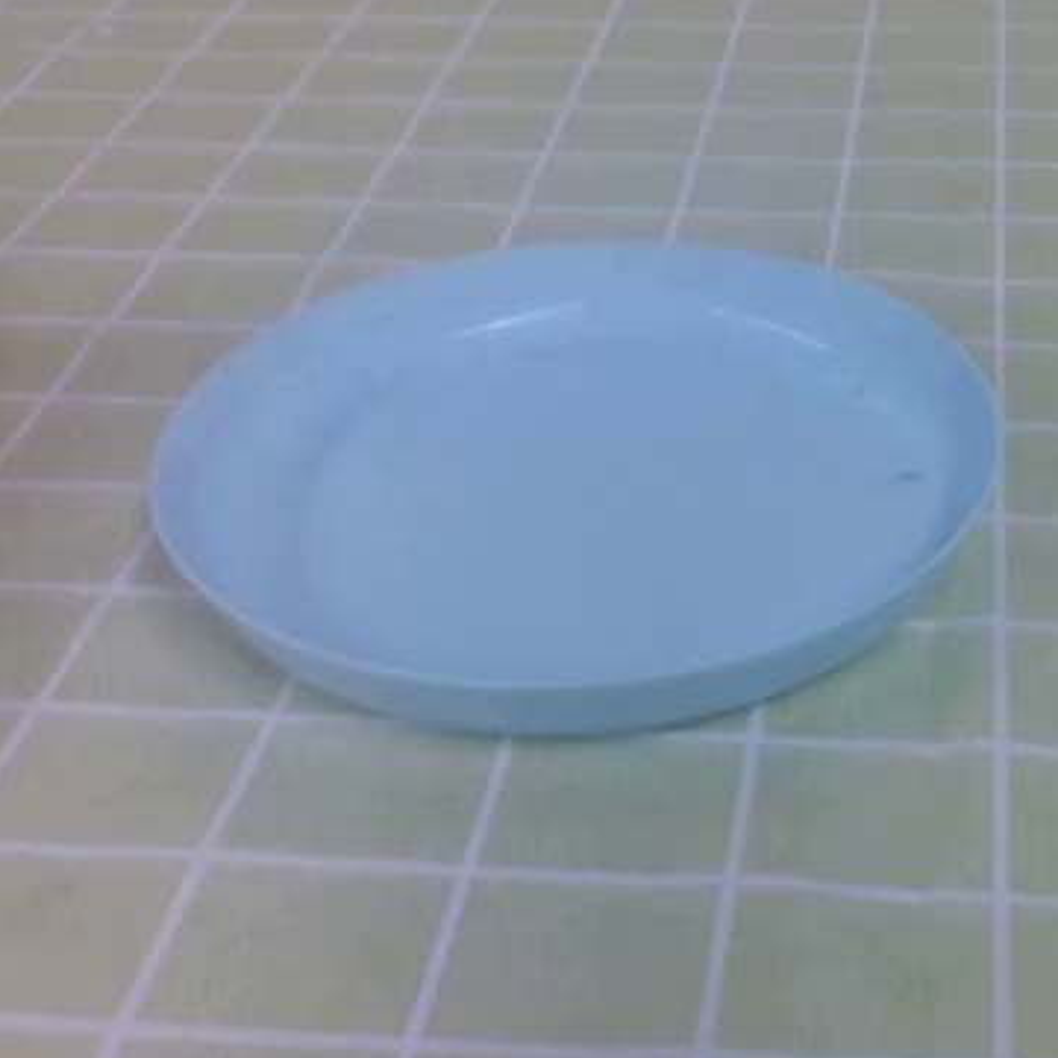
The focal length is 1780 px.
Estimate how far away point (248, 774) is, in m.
0.35
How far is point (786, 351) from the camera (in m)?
0.47
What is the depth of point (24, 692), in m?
0.38
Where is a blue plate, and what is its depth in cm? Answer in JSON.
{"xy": [577, 480], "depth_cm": 43.2}
